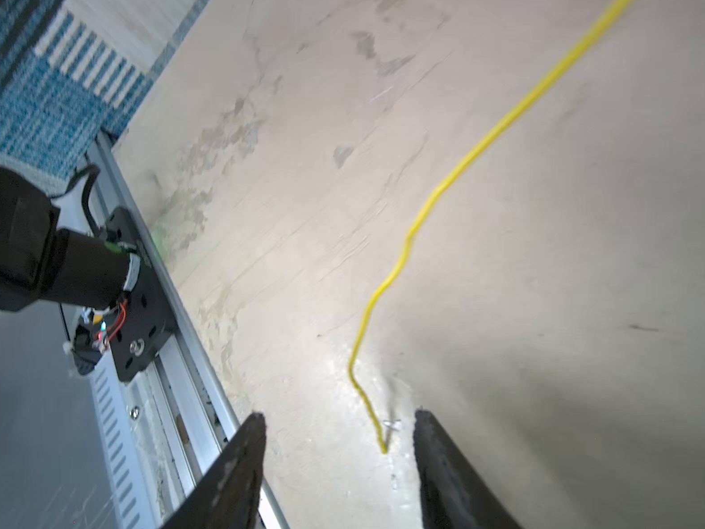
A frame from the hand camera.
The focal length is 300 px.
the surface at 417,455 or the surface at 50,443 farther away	the surface at 50,443
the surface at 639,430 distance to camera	0.118 m
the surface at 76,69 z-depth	0.416 m
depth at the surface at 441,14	0.215 m
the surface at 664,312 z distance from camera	0.124 m
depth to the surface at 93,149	0.460 m
